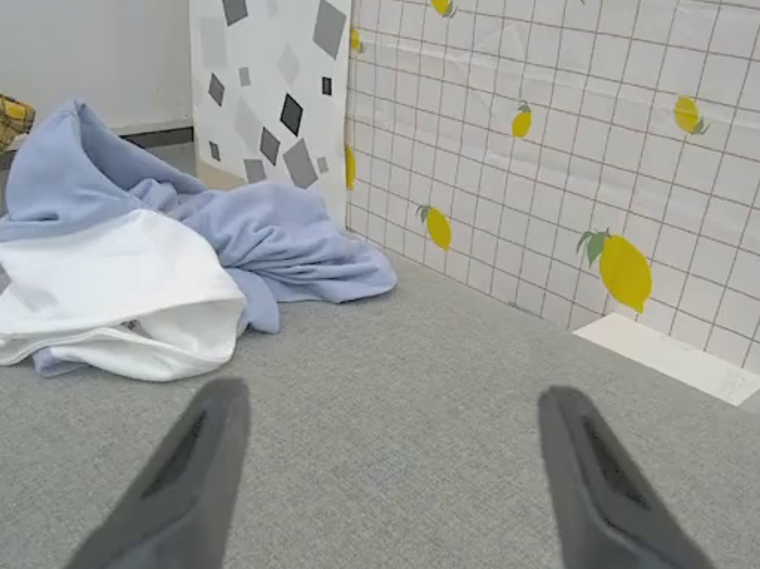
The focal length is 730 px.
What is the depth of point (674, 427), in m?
0.382
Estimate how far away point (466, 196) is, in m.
1.144
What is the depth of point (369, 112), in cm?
124.7
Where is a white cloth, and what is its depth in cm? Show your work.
Location: (124, 299)
Endpoints: (10, 281), (244, 305)
Size in pixels = √((244 - 10)² + (305 - 281)²) = 235 px
Real size ≈ 12.7 cm
Distance from the camera = focal length · real size / size in pixels = 730 · 12.7 / 235 = 39.5 cm
